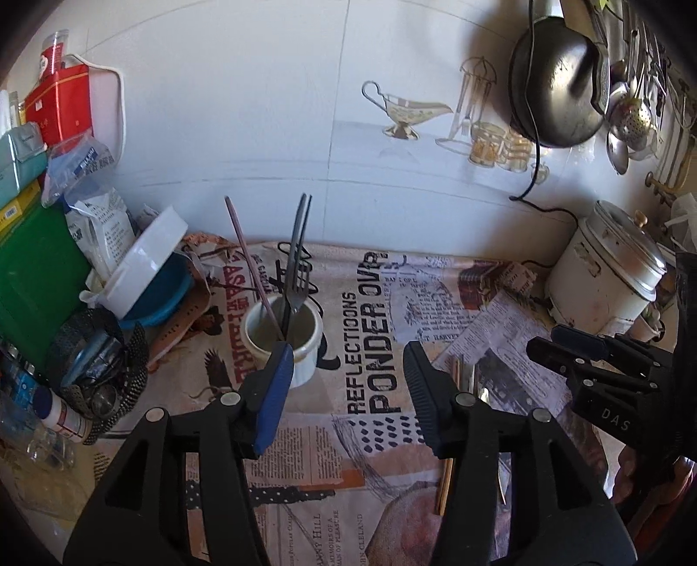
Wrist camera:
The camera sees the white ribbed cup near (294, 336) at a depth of 32 cm.
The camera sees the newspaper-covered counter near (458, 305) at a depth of 47 cm.
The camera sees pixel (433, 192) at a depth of 41 cm.
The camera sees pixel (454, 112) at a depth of 31 cm.
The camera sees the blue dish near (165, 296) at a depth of 33 cm.
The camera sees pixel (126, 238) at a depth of 27 cm.
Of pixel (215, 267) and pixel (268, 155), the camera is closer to pixel (268, 155).
